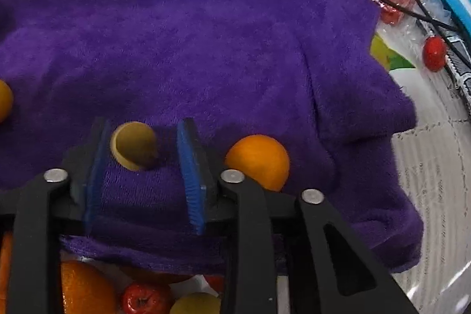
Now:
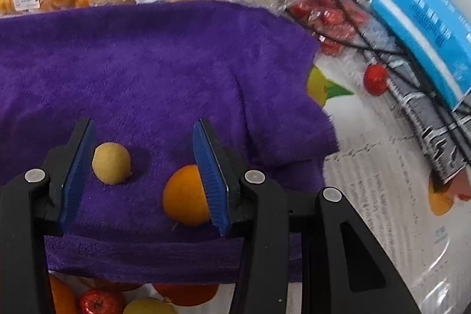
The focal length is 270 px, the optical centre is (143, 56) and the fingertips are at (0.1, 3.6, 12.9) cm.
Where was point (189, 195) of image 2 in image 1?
[248, 168]
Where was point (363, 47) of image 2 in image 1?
[422, 18]
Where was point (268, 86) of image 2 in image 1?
[337, 50]
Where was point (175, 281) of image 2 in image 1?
[219, 274]
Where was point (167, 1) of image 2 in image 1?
out of view
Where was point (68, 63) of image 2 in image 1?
[111, 23]
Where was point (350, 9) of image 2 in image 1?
out of view
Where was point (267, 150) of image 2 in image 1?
[337, 123]
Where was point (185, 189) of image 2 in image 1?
[244, 162]
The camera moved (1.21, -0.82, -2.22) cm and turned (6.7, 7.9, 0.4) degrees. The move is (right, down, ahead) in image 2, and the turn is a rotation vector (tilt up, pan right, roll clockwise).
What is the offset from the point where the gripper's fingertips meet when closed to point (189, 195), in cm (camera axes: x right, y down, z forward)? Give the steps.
Same point in image 1: (248, 168)
Lens distortion: too large to triangulate
Estimated depth ≈ 11.9 cm
Right of the camera ≈ 2.3 cm
Down from the camera ≈ 6.8 cm
From the fingertips = (right, down, depth) - fingertips = (2.3, 6.8, 11.9) - (0.1, 3.6, 12.9) = (2.2, 3.2, -1.0) cm
Between the fingers? no
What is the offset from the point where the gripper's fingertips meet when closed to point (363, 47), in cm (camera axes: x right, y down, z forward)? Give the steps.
Same point in image 1: (422, 18)
Lens distortion: too large to triangulate
Estimated depth ≈ 17.7 cm
Right of the camera ≈ 19.1 cm
Down from the camera ≈ -0.8 cm
From the fingertips = (right, down, depth) - fingertips = (19.1, -0.8, 17.7) - (0.1, 3.6, 12.9) = (19.0, -4.4, 4.8) cm
Between the fingers? no
